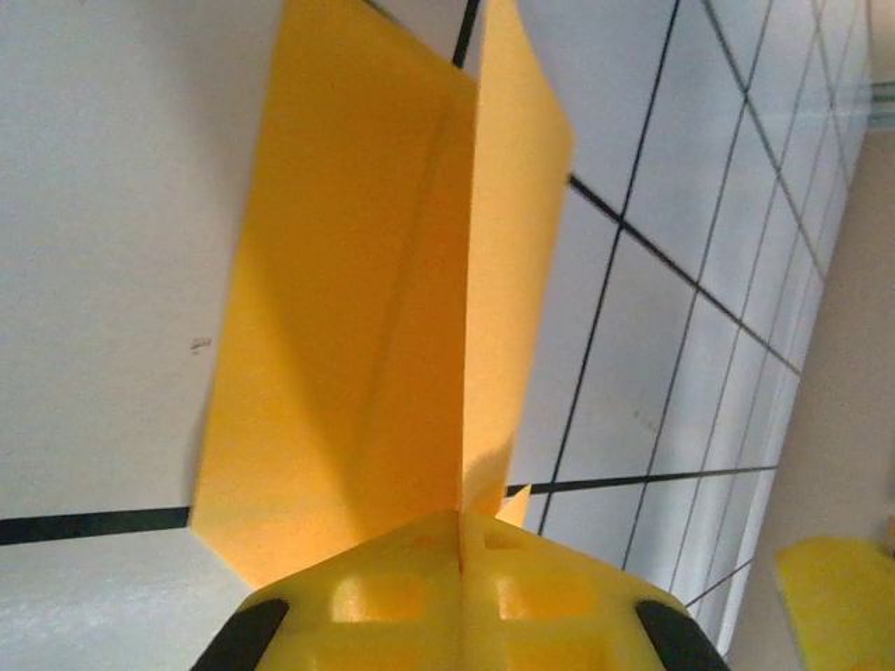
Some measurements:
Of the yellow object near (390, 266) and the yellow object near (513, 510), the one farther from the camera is the yellow object near (513, 510).
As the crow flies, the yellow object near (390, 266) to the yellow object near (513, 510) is 102 millimeters.
